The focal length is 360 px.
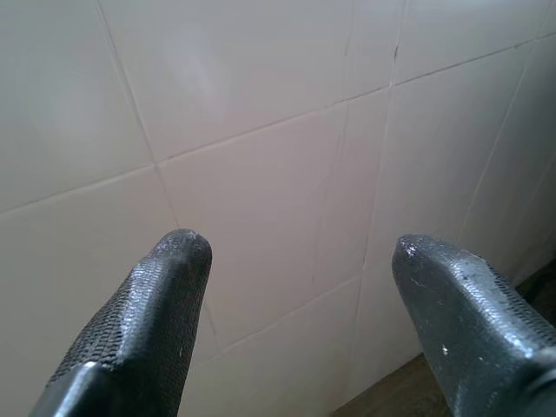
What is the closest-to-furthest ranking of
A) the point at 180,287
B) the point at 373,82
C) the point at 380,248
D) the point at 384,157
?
the point at 180,287 < the point at 373,82 < the point at 384,157 < the point at 380,248

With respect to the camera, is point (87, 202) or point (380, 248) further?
point (380, 248)

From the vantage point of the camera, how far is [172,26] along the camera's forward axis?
0.632ft

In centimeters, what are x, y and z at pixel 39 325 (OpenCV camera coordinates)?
(-17.6, 8.6, 25.7)

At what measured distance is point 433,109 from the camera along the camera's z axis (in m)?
0.348

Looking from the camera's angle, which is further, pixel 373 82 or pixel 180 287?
pixel 373 82

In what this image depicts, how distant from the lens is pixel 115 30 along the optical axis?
18.1 centimetres

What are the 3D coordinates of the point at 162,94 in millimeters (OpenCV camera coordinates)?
(-70, -68, 210)

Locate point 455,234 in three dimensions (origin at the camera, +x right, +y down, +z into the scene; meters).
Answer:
(0.269, 0.040, 0.543)

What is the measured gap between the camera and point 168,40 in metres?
0.196

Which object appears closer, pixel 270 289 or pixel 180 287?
pixel 180 287

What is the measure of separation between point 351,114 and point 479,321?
0.834 feet

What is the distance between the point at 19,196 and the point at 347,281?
36.2 centimetres

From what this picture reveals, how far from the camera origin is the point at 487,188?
51.0 cm

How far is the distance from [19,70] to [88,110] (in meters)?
0.034

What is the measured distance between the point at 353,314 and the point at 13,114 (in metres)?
0.462

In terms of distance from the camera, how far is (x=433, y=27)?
28.7cm

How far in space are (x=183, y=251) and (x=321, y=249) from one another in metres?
0.312

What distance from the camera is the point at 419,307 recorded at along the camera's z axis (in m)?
0.088

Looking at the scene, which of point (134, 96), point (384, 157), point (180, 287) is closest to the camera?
point (180, 287)

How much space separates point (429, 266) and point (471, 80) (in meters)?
0.344

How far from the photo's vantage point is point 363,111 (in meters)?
0.301

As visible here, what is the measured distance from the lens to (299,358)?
507mm
